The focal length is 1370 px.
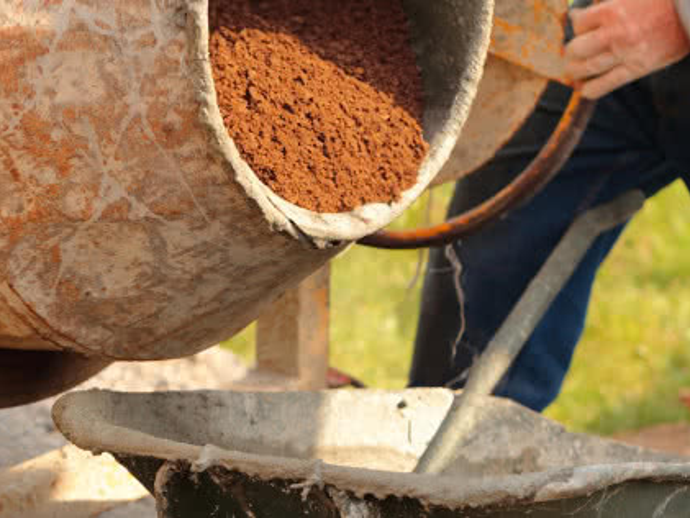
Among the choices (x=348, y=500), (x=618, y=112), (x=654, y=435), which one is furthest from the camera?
(x=654, y=435)

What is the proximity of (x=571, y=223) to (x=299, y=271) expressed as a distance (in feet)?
2.95

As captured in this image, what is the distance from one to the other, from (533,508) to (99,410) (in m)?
0.55

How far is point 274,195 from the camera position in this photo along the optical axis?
1.62 metres

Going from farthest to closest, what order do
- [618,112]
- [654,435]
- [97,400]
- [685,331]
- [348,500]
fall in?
1. [685,331]
2. [654,435]
3. [618,112]
4. [97,400]
5. [348,500]

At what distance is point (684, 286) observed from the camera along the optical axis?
5.38 m

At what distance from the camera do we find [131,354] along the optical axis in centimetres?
172

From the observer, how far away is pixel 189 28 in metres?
1.47

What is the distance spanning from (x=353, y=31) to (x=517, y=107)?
0.53m

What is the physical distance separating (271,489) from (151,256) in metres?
0.31

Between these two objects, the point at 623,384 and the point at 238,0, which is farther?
the point at 623,384

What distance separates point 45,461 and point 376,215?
783mm

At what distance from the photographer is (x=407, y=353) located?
4.45 metres

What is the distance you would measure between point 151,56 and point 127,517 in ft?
3.24

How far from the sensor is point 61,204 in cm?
153

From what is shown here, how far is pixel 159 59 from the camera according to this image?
1.49 meters

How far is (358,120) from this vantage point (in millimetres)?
1758

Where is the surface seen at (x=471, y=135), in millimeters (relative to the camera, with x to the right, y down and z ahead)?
(218, -214, 2370)

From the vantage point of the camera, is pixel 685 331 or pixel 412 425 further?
pixel 685 331

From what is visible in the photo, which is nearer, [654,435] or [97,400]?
[97,400]

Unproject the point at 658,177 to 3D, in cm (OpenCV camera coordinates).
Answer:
(60, -15, 259)

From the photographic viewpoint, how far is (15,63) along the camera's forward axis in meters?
1.47

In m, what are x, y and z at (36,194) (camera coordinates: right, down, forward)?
(-0.34, -0.07, 1.52)
